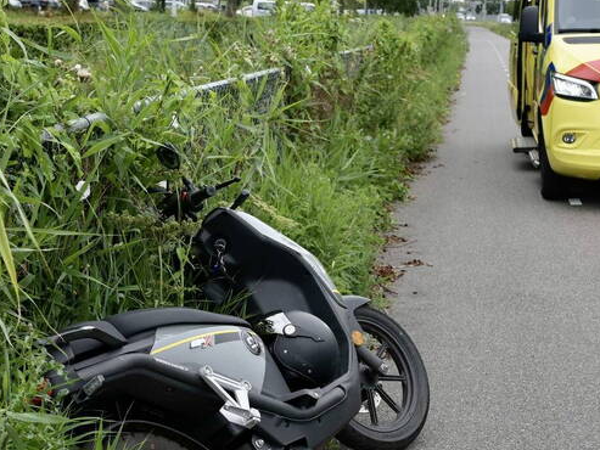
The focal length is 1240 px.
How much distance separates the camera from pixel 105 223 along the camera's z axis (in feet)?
15.2

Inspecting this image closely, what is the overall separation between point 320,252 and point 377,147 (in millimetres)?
4686

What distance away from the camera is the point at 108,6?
6210 mm

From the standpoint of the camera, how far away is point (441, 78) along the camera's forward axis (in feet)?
89.9

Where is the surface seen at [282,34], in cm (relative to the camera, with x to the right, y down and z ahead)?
(-14, -153, 997)

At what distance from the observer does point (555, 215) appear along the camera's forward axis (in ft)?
34.6

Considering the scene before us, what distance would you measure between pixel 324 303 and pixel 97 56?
1.58 meters

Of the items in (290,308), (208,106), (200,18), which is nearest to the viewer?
(290,308)

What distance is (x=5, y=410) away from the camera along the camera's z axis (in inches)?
119

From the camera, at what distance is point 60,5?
572 centimetres

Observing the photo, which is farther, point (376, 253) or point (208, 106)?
point (376, 253)

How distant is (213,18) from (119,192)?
413 cm

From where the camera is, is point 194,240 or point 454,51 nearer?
point 194,240

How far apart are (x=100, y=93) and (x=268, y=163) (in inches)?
110

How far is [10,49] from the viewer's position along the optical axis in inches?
154

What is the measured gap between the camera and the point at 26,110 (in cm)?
384

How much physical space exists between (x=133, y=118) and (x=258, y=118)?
2.59m

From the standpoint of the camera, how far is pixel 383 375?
197 inches

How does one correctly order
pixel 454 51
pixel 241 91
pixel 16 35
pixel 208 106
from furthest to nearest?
pixel 454 51, pixel 241 91, pixel 208 106, pixel 16 35

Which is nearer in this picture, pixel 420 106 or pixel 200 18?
pixel 200 18

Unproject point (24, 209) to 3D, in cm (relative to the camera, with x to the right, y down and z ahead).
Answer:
(-84, -5, 379)

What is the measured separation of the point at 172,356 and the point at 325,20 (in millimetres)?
7449

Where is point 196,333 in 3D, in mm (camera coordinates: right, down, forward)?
(-326, 343, 3908)
